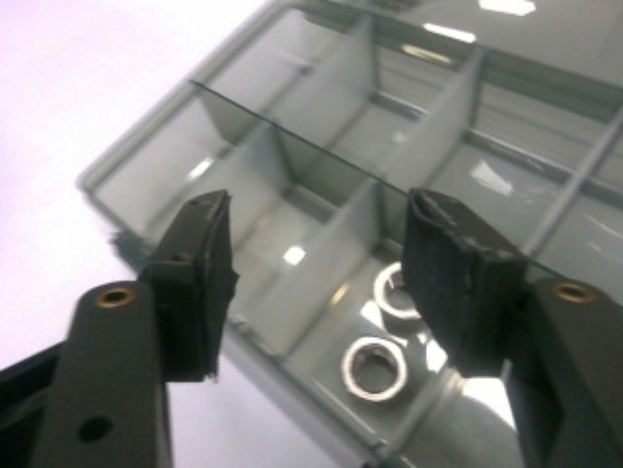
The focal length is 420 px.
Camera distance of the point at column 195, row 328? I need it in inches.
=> 2.9 inches.
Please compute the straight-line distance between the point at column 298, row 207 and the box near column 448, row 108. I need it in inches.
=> 2.8 inches.
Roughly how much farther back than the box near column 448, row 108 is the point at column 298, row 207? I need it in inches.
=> 1.2 inches.
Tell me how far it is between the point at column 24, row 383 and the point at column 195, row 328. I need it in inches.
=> 1.1 inches.
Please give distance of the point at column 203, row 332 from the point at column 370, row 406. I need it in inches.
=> 3.5 inches.
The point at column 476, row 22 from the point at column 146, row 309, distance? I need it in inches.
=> 8.9 inches.
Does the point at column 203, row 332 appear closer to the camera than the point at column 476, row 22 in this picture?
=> Yes.
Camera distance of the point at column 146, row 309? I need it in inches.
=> 2.6 inches.
